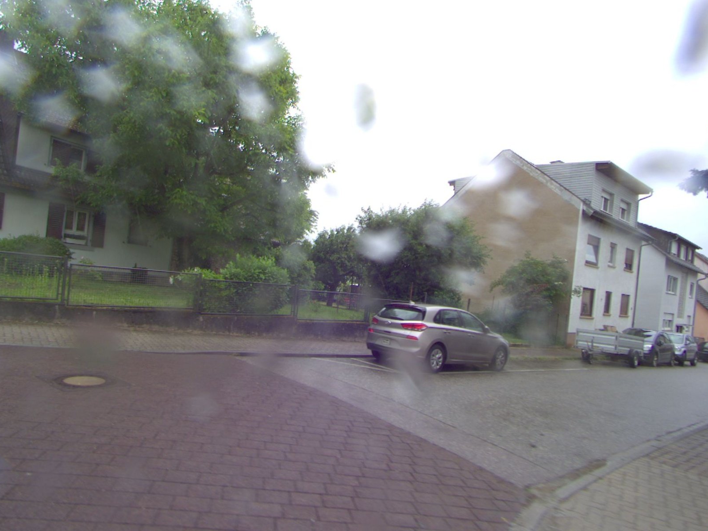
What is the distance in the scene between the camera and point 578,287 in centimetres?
2312

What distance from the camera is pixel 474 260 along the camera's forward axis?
19588mm

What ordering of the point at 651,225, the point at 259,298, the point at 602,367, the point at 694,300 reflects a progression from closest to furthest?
the point at 259,298, the point at 602,367, the point at 651,225, the point at 694,300

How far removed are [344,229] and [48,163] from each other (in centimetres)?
2042

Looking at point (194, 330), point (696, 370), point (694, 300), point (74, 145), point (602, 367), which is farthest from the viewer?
point (694, 300)

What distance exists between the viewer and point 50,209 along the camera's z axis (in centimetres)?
1665

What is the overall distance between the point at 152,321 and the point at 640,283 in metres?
36.0

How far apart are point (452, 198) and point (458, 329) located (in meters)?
20.1

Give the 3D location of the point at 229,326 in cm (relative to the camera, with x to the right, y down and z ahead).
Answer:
(-297, 141, 1033)

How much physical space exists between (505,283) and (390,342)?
14.4m

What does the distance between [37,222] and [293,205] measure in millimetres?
10135

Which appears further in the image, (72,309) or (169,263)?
(169,263)

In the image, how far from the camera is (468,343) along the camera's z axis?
10.2 meters

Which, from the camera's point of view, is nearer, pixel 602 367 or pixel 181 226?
pixel 602 367

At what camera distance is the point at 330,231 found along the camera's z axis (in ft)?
113

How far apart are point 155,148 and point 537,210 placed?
19.7m

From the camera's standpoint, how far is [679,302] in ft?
119

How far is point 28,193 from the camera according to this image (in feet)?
51.2

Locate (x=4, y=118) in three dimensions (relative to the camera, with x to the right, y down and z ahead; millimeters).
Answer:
(-13699, -5538, 16795)

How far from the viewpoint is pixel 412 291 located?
1569 cm

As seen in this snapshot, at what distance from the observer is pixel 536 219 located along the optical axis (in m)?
24.5

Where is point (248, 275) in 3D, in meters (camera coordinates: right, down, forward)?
(-2.67, 0.23, 10.87)

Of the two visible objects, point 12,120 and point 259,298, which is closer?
point 259,298
